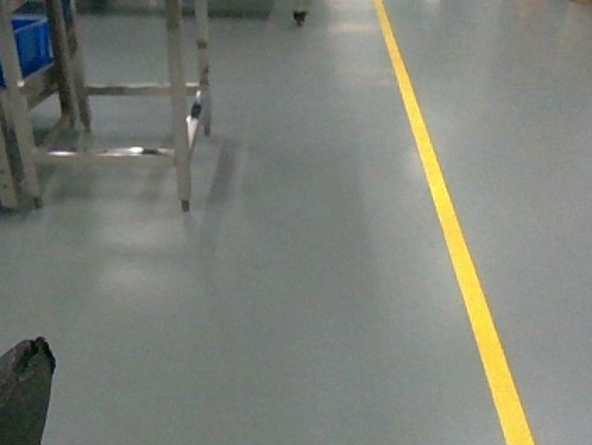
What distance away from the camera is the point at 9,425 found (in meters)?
0.08

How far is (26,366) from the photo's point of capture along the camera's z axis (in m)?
0.09

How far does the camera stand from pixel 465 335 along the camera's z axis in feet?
5.45

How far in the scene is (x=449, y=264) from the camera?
1912 mm

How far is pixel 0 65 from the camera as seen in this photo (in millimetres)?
2053

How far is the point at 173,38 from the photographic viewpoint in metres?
1.82
